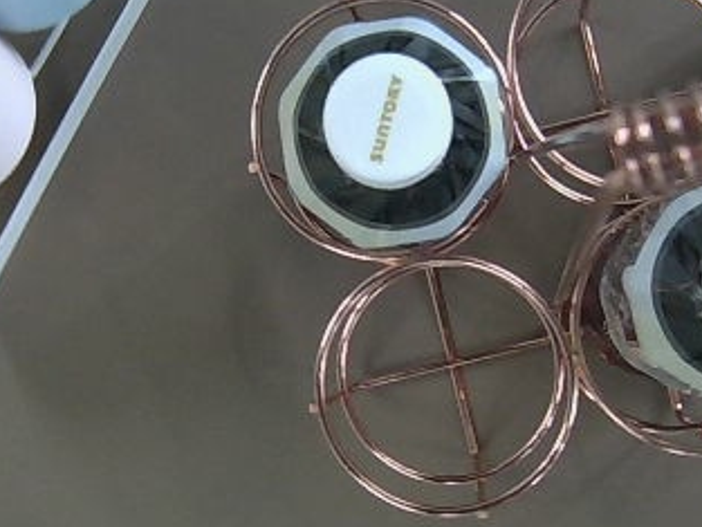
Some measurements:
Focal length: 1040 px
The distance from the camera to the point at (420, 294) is 44.8 cm.
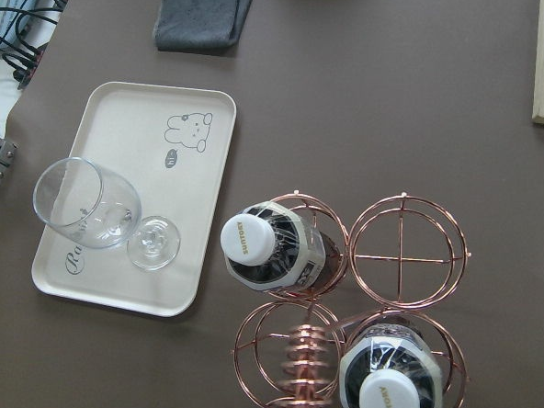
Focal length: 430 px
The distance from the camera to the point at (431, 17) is 60.2 cm.
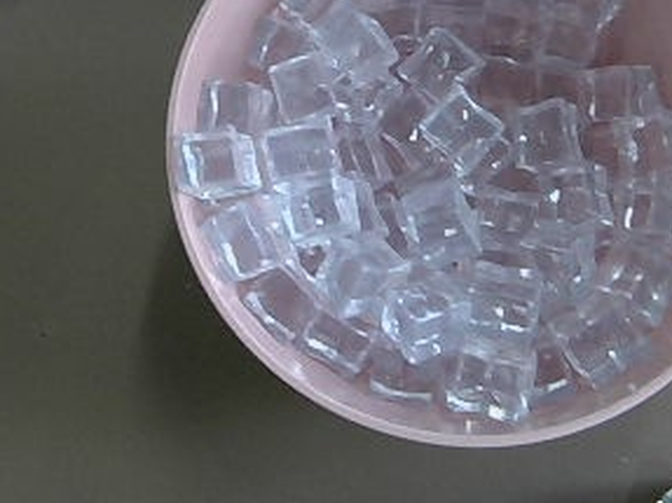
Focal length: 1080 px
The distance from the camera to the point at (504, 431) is 34.2 cm.
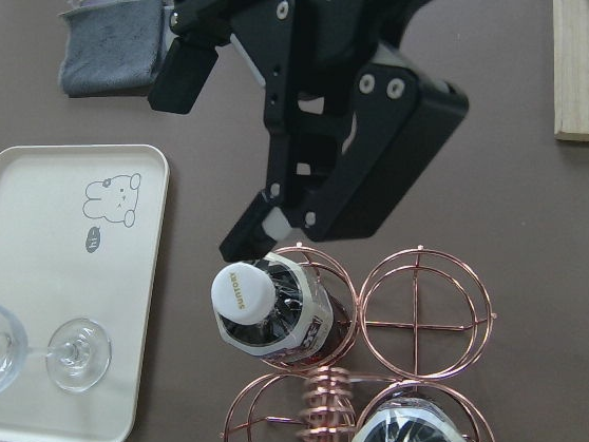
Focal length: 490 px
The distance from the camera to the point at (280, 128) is 16.7 cm.
